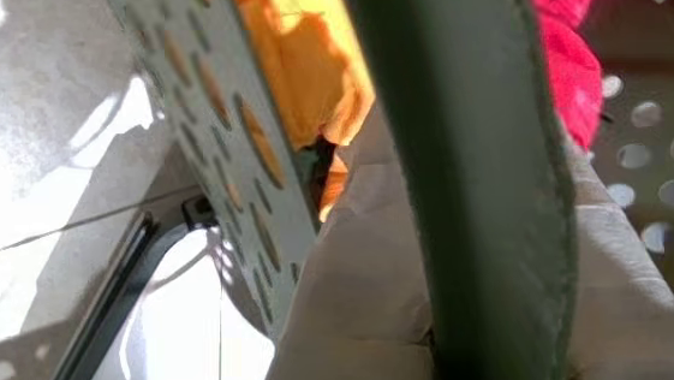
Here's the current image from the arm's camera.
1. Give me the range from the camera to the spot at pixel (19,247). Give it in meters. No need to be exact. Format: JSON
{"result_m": 0.61}
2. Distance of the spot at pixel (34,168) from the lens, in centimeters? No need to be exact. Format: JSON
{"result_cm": 61}
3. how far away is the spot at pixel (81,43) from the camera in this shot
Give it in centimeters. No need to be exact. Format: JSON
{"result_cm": 61}
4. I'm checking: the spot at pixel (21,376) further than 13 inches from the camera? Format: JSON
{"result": true}
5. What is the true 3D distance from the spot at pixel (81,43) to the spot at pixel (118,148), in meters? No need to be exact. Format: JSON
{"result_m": 0.08}
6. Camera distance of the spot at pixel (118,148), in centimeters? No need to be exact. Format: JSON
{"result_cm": 63}
